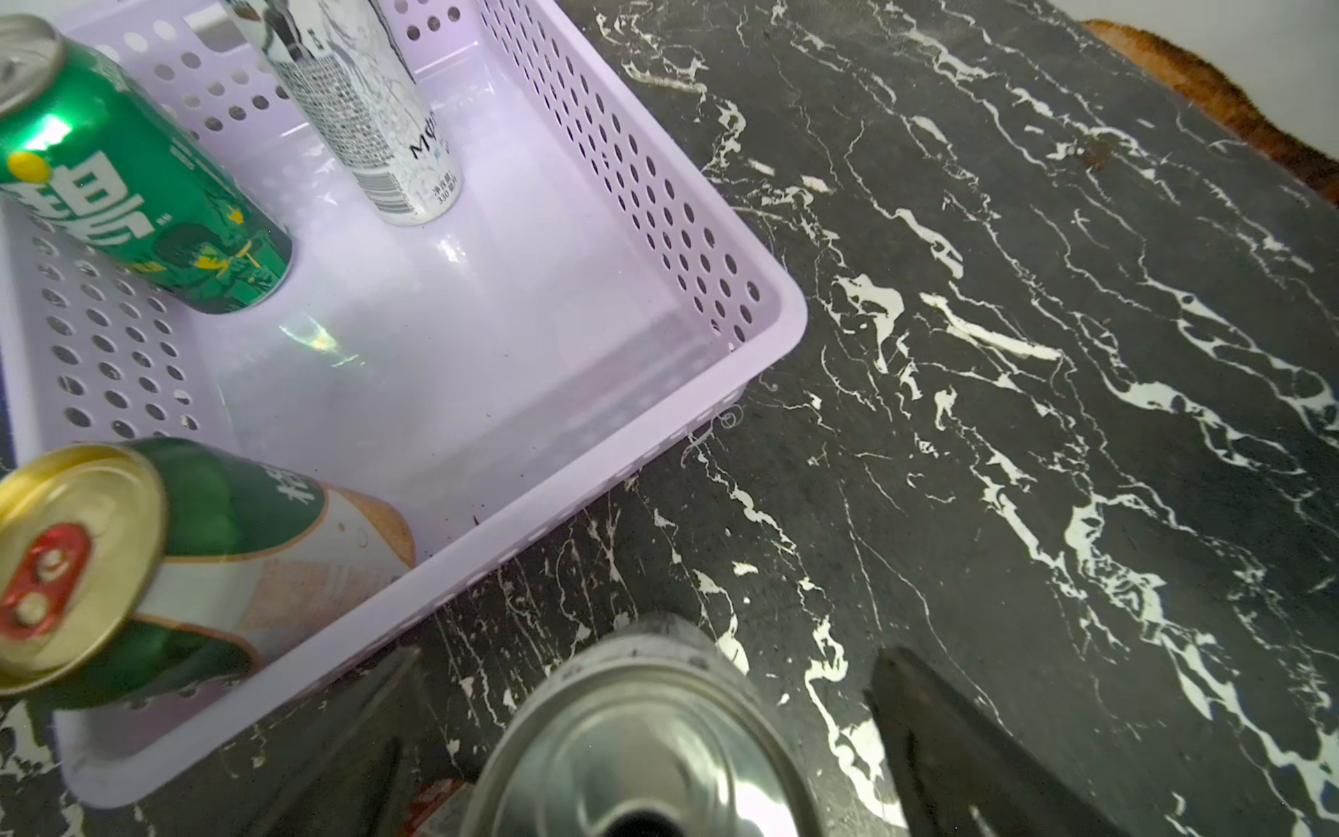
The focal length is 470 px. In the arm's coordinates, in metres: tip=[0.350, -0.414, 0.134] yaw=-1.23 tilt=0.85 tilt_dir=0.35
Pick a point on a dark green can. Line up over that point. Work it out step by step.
Dark green can: at (192, 556)
Spot straight below the gripper: (657, 640)
Gap right in the picture: about -0.114 m
Gap up in the picture: about 0.022 m
Picture right, in the arm's axes = (cos(yaw), sin(yaw)) = (cos(-1.23), sin(-1.23)) = (0.334, -0.942)
Picture up, in the arm's axes = (-sin(yaw), cos(yaw)) = (0.942, 0.334)
Move = gap right * picture right + gap up * picture up = -0.114 * (0.334, -0.942) + 0.022 * (0.942, 0.334) = (-0.017, 0.115) m
New position = tip + move = (0.350, -0.414) + (-0.017, 0.115) = (0.333, -0.299) m
Length of the move = sqrt((-0.017)^2 + 0.115^2) = 0.116 m
Lined up before the move (within 0.02 m)? 0.116 >= 0.02, so no
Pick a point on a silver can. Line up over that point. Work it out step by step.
Silver can: at (328, 47)
Spot straight below the gripper: (657, 640)
Gap right in the picture: about -0.134 m
Gap up in the picture: about 0.211 m
Picture right, in the arm's axes = (cos(yaw), sin(yaw)) = (cos(-1.23), sin(-1.23)) = (0.334, -0.942)
Picture up, in the arm's axes = (-sin(yaw), cos(yaw)) = (0.942, 0.334)
Move = gap right * picture right + gap up * picture up = -0.134 * (0.334, -0.942) + 0.211 * (0.942, 0.334) = (0.154, 0.197) m
New position = tip + move = (0.350, -0.414) + (0.154, 0.197) = (0.504, -0.217) m
Length of the move = sqrt(0.154^2 + 0.197^2) = 0.250 m
Lined up before the move (within 0.02 m)? 0.250 >= 0.02, so no
